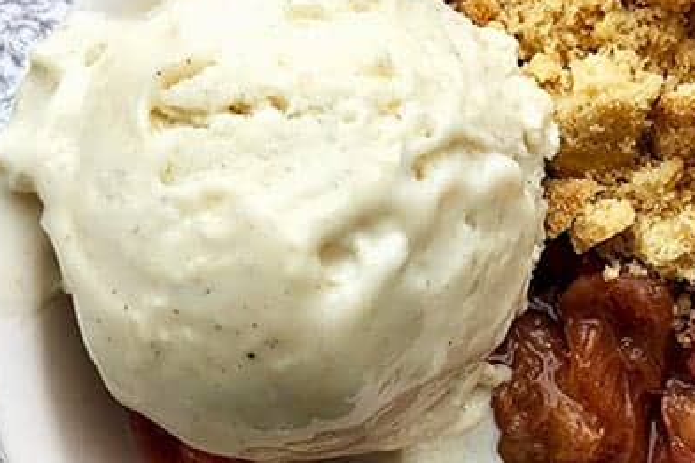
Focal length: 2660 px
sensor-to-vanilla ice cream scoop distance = 11.3 inches
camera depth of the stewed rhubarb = 12.3 inches
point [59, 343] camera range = 12.4 inches
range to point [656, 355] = 12.4 inches
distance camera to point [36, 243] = 12.1 inches
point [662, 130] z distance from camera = 12.1 inches
